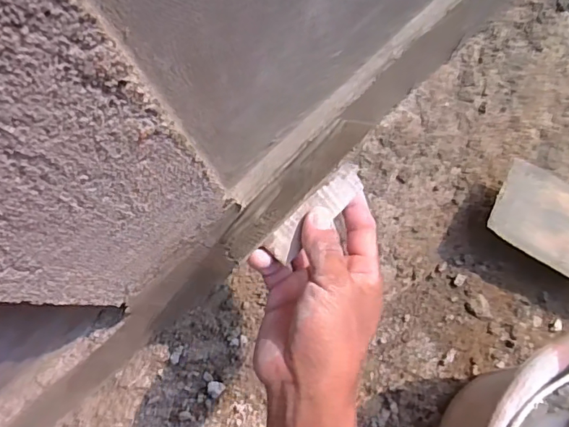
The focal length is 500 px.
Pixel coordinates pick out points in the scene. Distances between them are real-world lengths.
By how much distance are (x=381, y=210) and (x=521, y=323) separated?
0.595ft

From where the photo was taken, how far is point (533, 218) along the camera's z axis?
0.46m

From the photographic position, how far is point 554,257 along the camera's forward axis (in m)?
0.45

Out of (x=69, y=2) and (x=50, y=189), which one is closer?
(x=69, y=2)

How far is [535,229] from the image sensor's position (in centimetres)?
45.8

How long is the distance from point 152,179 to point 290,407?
158 millimetres

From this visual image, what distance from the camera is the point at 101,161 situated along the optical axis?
163 mm

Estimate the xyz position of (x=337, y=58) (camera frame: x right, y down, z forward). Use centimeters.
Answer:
(3.3, -9.5, 30.5)

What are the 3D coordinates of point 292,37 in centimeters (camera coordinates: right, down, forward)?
(0.4, -8.4, 23.8)

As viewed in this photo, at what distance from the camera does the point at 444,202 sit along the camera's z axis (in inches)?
19.68

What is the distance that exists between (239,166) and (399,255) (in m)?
0.24

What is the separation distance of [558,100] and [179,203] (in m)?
0.45

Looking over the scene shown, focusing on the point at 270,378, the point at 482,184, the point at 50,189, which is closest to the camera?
the point at 50,189

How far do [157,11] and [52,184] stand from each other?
0.06 meters

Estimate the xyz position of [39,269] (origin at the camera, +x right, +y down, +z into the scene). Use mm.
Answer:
(-90, 21, 189)

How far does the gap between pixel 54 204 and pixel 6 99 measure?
5.4cm

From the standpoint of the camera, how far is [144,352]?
1.482ft

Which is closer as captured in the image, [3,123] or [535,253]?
[3,123]

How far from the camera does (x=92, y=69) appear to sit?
12.6 centimetres

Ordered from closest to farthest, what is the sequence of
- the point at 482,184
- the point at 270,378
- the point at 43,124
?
1. the point at 43,124
2. the point at 270,378
3. the point at 482,184

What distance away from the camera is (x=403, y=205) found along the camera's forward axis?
50.1 cm

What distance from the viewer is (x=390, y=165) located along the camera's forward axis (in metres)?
0.50

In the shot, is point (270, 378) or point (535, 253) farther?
point (535, 253)
